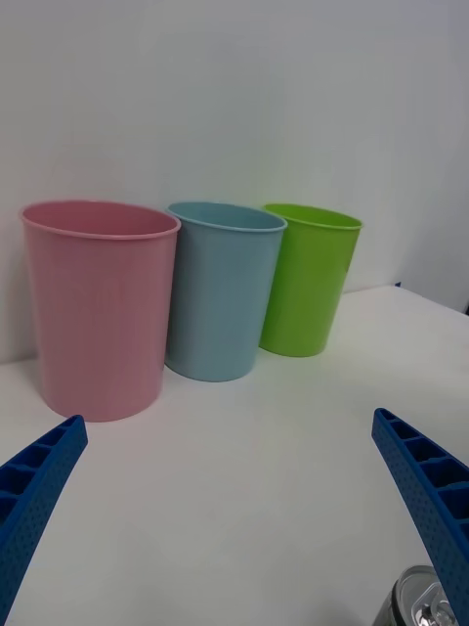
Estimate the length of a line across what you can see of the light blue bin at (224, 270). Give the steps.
True size ≈ 26.5 cm
Edge pixels: (225, 380), (227, 205)
Size in pixels = √((227 − 225)² + (380 − 205)²) = 175 px
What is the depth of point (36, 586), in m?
0.29
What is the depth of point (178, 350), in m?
0.54
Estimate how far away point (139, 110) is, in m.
0.48
